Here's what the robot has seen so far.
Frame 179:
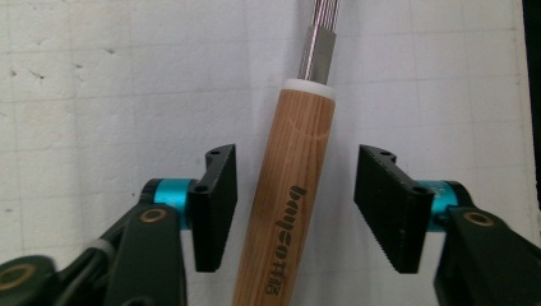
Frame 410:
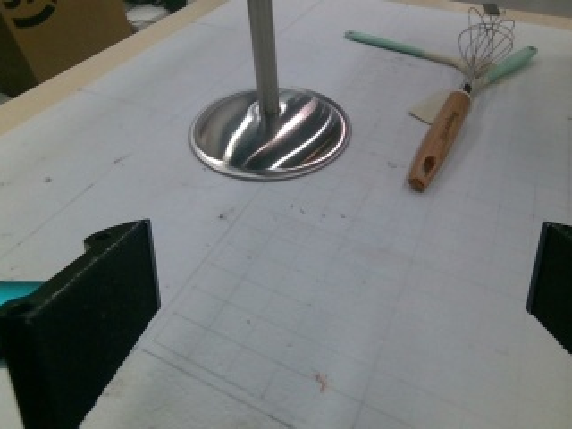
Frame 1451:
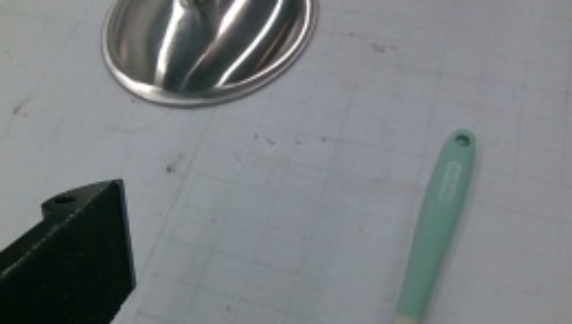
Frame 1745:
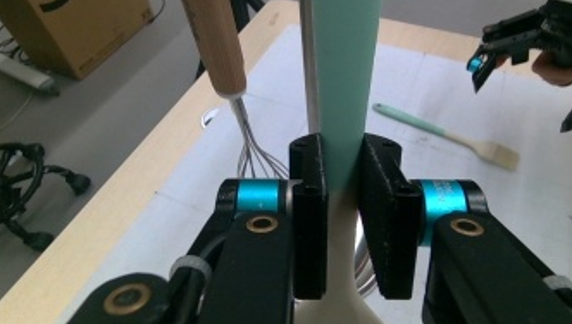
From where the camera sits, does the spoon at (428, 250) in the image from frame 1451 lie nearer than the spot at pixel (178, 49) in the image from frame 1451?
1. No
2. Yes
2

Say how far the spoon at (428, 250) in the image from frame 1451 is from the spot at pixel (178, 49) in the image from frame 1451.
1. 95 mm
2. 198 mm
2

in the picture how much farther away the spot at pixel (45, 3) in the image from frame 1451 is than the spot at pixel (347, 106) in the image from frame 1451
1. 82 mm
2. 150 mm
1

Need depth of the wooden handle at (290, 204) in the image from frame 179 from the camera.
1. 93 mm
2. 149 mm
1

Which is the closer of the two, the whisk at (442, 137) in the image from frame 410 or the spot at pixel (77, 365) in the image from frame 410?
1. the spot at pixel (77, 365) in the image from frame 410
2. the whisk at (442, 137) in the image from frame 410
1

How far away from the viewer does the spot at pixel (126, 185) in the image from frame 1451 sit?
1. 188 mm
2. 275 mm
2

